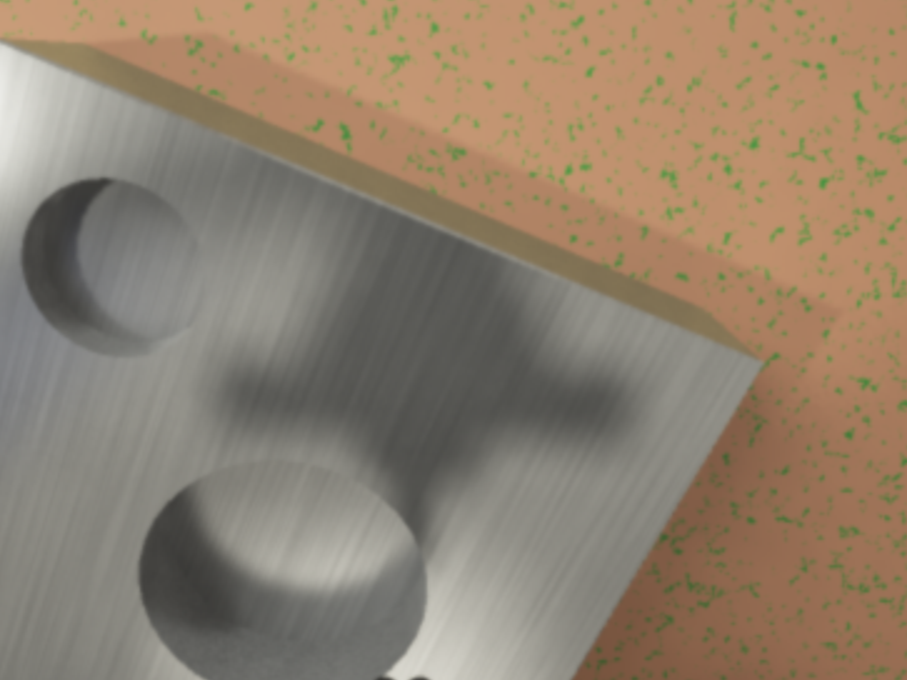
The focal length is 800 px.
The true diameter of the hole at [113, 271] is 2.8 cm.
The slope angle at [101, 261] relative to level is 0 degrees.
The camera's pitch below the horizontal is 71 degrees.
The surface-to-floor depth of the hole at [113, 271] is 0.8 cm.
